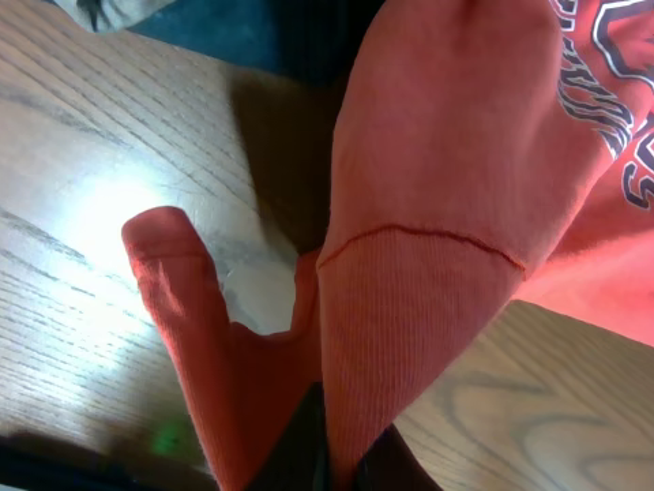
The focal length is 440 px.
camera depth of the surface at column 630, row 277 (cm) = 32
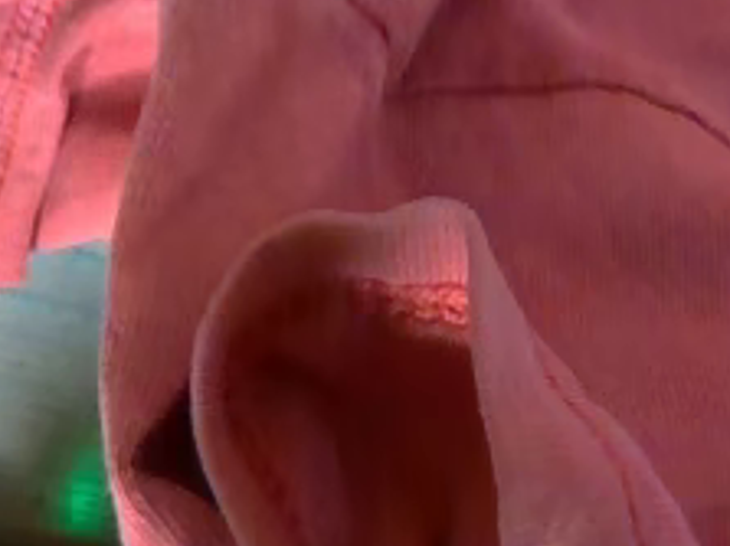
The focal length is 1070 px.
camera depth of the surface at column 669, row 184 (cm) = 20
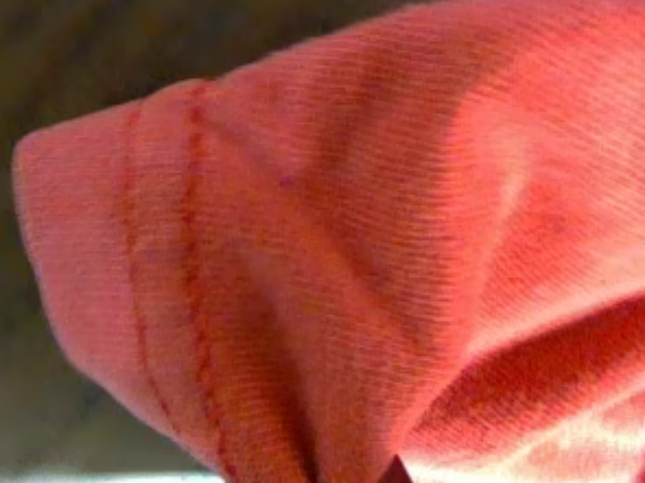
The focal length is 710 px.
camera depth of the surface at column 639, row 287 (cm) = 9
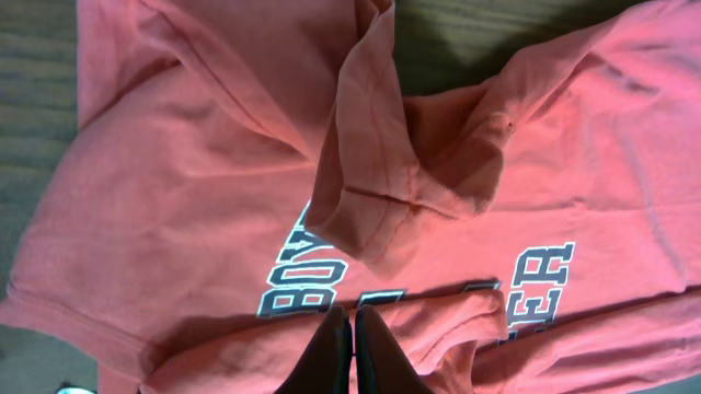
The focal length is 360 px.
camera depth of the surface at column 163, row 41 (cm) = 15
